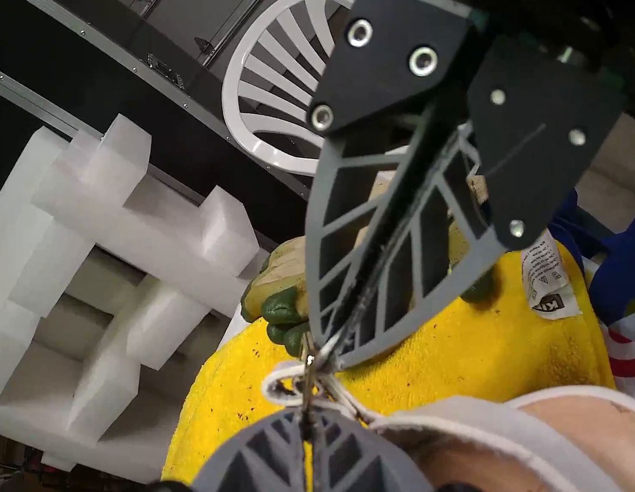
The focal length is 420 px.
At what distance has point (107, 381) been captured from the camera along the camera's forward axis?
90.5 centimetres

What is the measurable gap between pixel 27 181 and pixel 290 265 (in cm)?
84.2

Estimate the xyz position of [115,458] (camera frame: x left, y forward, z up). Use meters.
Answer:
(0.530, 0.977, -0.543)

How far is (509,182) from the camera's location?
3.33 inches

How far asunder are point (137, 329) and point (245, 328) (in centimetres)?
67.5

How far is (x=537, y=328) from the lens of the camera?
183 mm

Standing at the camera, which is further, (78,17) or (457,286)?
(78,17)

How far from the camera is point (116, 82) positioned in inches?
35.58

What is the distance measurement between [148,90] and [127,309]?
531 mm

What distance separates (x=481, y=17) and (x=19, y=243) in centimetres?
97.5

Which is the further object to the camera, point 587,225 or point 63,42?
point 63,42

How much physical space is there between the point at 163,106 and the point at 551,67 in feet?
3.323

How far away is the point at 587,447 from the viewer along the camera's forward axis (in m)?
0.080

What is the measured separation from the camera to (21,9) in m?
0.767

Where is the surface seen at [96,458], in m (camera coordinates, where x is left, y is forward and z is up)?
(0.577, 0.962, -0.541)

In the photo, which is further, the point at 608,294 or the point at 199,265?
the point at 199,265

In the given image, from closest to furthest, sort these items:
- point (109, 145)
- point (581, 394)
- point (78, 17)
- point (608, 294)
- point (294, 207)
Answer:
point (581, 394), point (608, 294), point (109, 145), point (78, 17), point (294, 207)

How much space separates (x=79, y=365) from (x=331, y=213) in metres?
1.232

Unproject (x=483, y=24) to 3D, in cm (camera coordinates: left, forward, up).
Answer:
(-3.3, 8.3, 4.5)

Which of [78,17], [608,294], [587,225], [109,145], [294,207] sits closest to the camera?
[608,294]

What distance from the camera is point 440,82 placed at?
0.284ft

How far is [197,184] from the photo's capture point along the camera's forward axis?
1.074m

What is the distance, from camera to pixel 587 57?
0.077m
